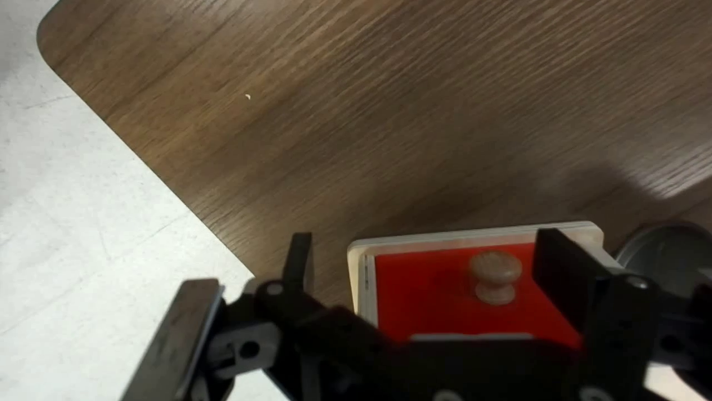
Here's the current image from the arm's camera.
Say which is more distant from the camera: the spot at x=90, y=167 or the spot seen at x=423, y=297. The spot at x=90, y=167
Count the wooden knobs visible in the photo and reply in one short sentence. There is one wooden knob.
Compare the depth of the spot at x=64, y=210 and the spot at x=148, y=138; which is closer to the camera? The spot at x=148, y=138
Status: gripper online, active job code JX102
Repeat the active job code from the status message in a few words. The code is JX102.
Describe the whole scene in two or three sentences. A dark gripper reaches over a brown wood-grain surface toward a red panel with a pale frame and a small knob. A dark round object sits at the right edge, and a pale, whitish floor shows on the left.
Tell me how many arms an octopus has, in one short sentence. An octopus has eight arms.
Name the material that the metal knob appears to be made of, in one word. Wood
